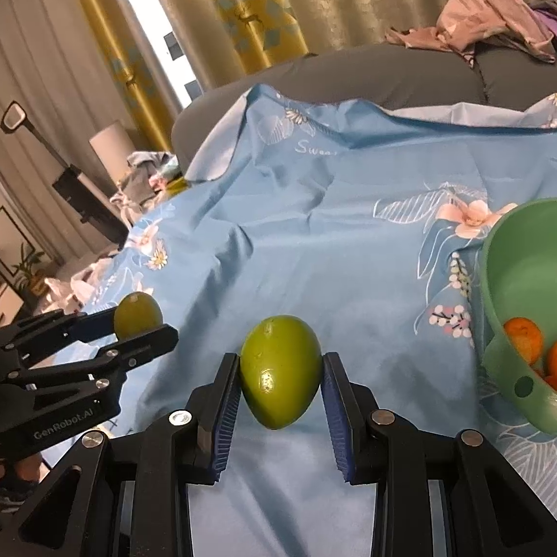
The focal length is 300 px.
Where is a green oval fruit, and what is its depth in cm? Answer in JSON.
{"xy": [280, 353], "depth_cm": 10.8}
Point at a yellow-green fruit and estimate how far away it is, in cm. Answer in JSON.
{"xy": [138, 313], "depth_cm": 17.6}
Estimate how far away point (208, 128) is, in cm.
66.3
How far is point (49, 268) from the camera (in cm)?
190.1
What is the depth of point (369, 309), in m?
0.28
